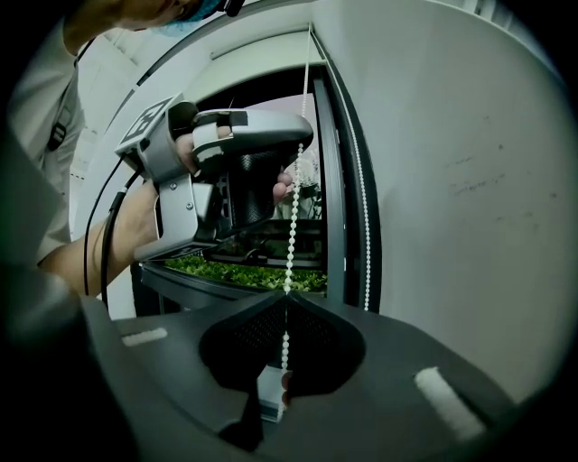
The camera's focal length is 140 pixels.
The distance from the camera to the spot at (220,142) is 8 cm.
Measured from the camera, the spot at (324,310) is 7 cm away.
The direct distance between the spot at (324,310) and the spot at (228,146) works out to 13 cm.
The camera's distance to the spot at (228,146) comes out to 9 cm.
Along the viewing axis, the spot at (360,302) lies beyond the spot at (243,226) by 5 cm.
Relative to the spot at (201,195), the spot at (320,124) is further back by 19 cm.
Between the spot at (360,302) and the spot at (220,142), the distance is 25 cm.
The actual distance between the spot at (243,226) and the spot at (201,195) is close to 5 cm.
